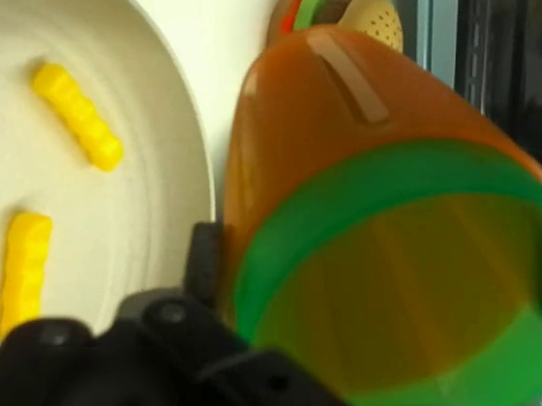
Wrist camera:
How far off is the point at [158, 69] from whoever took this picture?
The distance between the lens and the point at [158, 69] is 0.276 m.
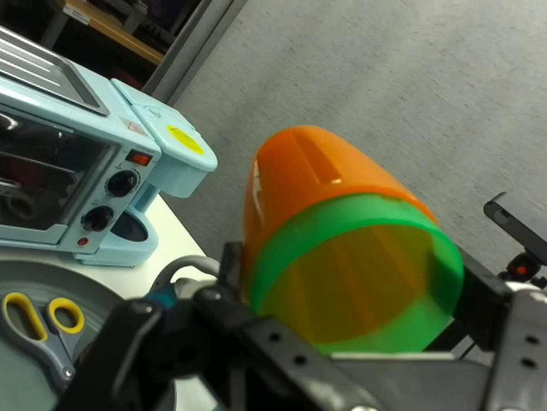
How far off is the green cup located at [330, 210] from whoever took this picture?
The distance between the lens and the green cup located at [330, 210] is 0.131 m.
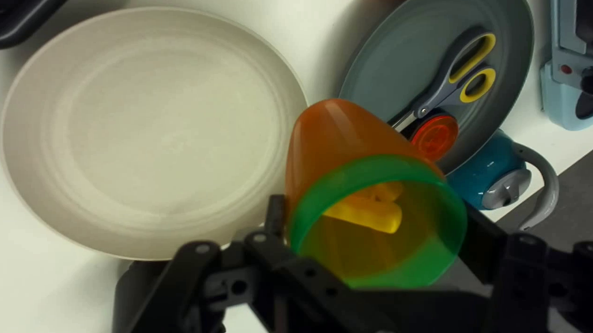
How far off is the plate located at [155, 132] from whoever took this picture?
The distance between the lens and the plate located at [155, 132] is 0.313 m.
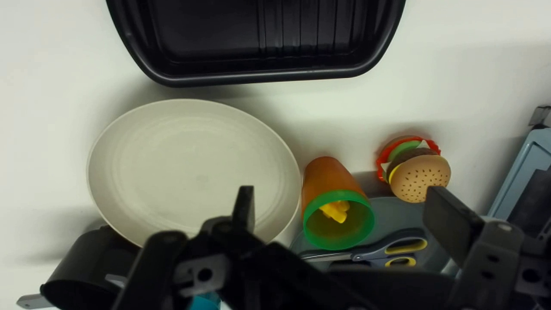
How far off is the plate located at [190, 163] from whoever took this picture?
The distance between the lens and the plate located at [190, 163] is 0.392 m.
